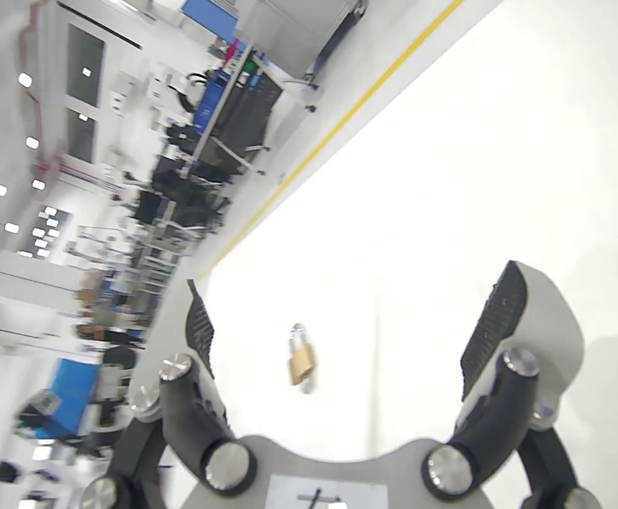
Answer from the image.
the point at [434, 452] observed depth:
6.5 cm.
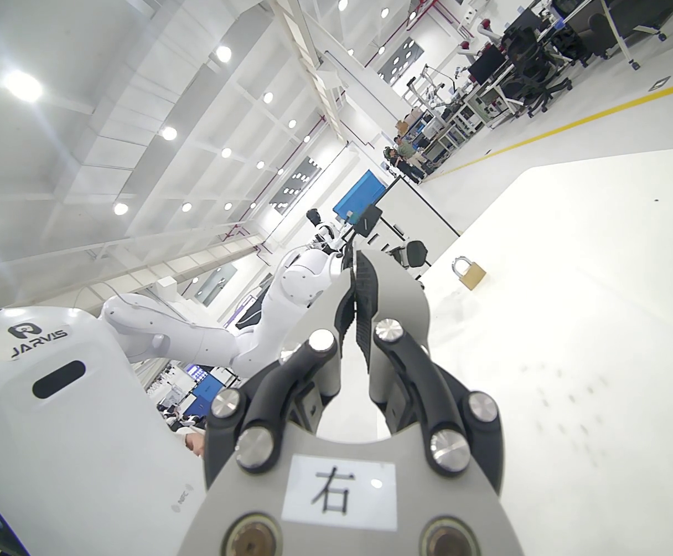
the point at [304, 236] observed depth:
574.2 cm.
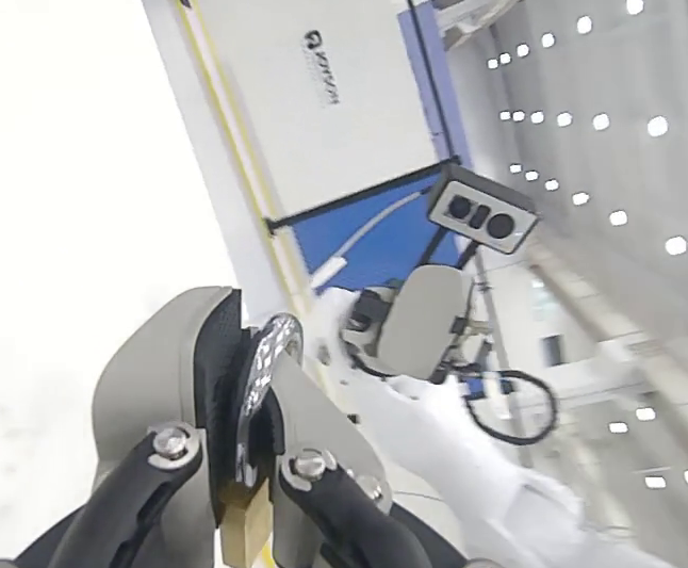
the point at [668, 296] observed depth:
664.9 cm.
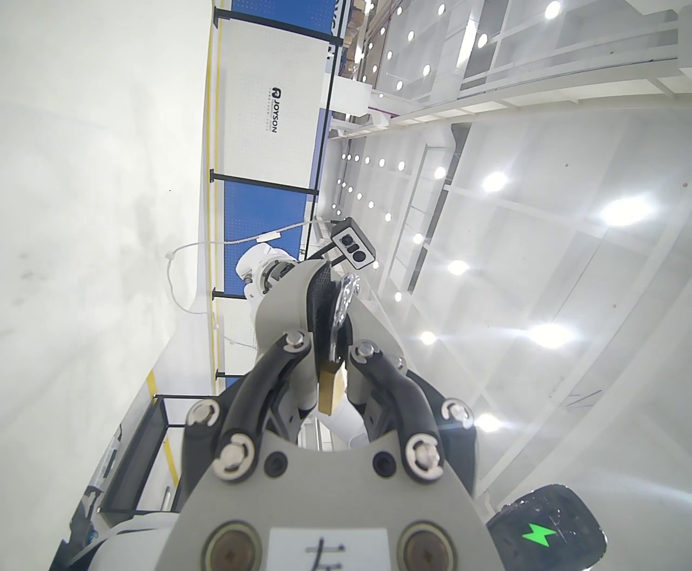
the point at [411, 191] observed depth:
1013.6 cm.
